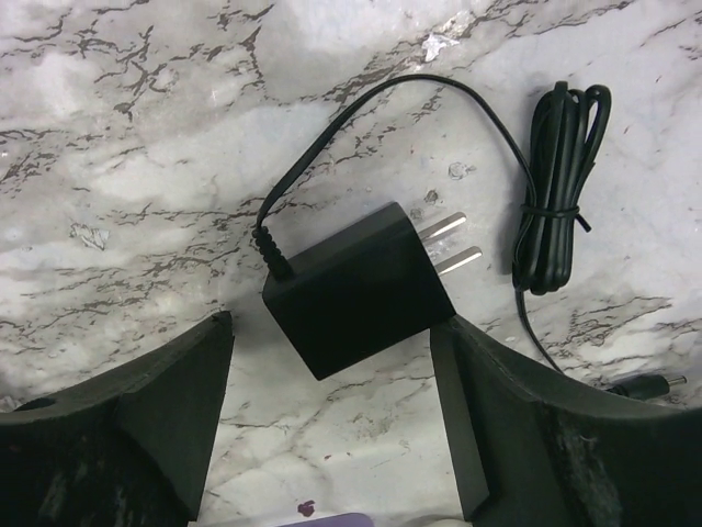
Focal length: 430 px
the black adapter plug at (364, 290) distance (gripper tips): 2 centimeters
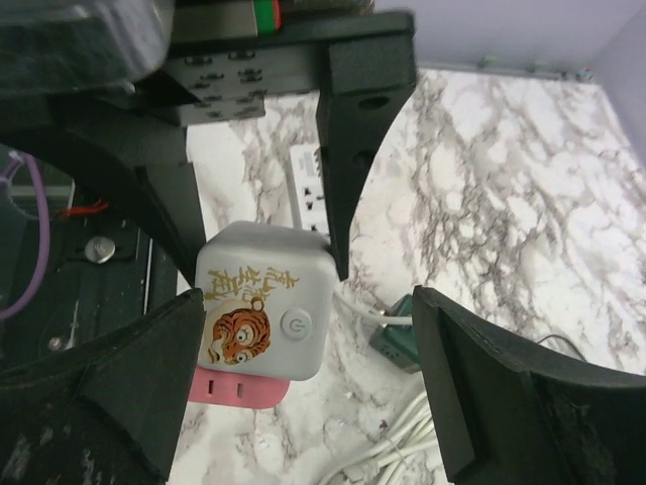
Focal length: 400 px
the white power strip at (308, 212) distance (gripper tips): 31 centimeters
